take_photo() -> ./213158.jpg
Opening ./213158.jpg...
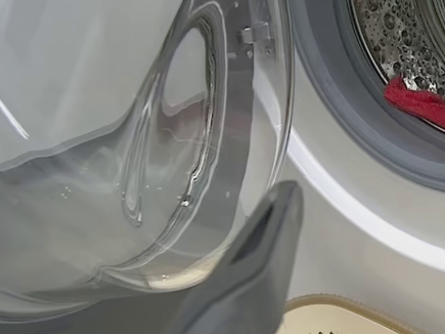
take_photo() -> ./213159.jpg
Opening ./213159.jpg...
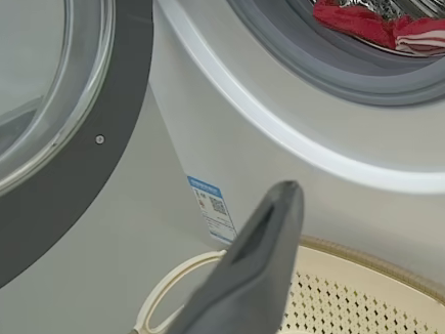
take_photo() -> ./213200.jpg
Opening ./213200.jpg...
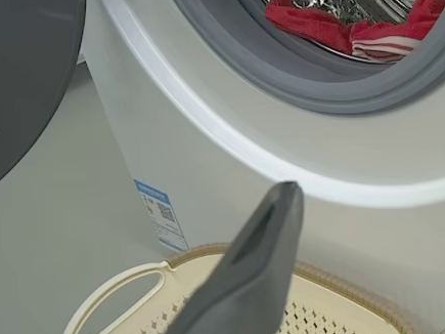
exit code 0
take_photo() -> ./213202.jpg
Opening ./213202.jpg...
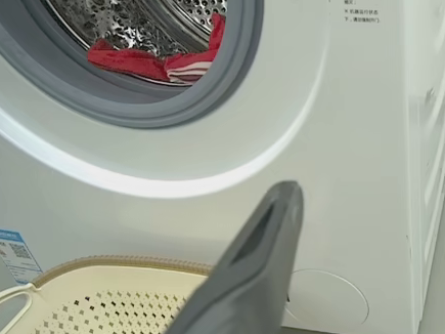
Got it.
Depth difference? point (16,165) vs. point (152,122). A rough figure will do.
It's 0.10 m farther away.
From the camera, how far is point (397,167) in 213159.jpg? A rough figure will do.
That's 0.42 m.
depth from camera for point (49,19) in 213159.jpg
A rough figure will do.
Approximately 0.44 m.
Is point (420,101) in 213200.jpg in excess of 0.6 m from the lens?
no
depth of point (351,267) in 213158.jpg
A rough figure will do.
0.53 m or so.
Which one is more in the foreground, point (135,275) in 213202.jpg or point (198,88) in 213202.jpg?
Point (198,88) in 213202.jpg sits closer.
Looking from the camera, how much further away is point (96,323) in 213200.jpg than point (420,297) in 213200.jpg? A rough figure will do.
The gap is 0.30 m.
